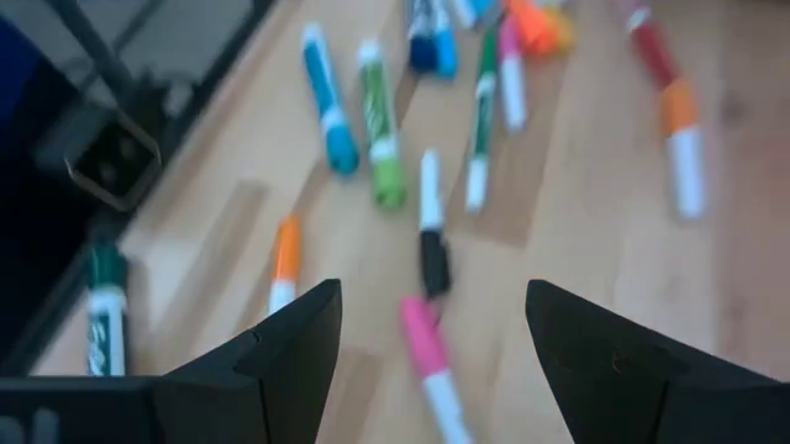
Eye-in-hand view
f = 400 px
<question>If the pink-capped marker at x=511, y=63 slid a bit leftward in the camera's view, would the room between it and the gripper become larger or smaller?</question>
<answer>Smaller</answer>
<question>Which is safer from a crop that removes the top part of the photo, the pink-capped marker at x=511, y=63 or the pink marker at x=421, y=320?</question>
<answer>The pink marker</answer>
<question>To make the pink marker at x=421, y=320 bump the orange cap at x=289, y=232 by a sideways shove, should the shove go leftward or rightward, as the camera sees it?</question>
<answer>Leftward</answer>
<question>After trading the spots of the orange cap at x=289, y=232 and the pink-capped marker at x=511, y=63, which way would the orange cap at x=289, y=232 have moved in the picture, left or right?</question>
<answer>Right</answer>
